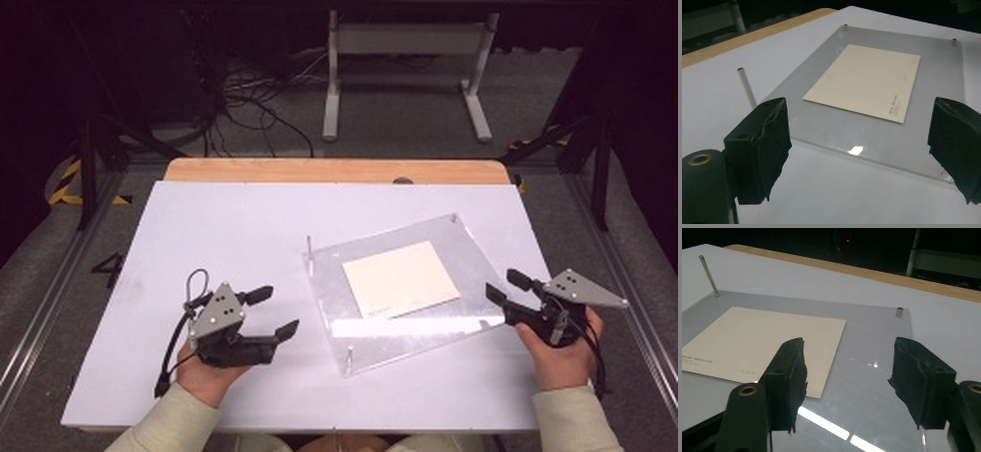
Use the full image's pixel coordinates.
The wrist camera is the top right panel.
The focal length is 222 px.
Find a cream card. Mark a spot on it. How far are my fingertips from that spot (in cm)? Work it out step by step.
Where the fingertips would meet: pixel (855, 112), depth ~ 10.8 cm
Cream card: pixel (865, 81), depth ~ 32.8 cm
Ahead = object depth - fingertip depth = 32.8 - 10.8 = 22.0 cm
Right of the fingertips ~ 2.4 cm
Down from the fingertips ~ -5.7 cm
Straight-line distance = sqrt(ahead**2 + right**2 + down**2) = sqrt(22.0**2 + 2.4**2 + (-5.7)**2) = 22.9 cm
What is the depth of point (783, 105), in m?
0.100
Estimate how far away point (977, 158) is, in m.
0.077
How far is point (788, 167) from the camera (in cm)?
21.2
